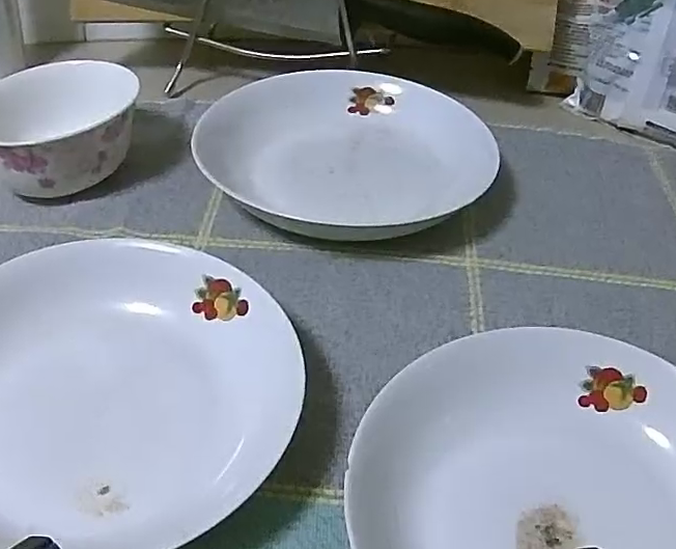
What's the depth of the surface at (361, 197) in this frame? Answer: Approximately 17.6 in.
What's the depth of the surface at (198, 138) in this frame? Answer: Approximately 17.4 in.
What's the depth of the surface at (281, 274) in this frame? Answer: Approximately 15.7 in.
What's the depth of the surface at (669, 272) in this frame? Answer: Approximately 16.6 in.
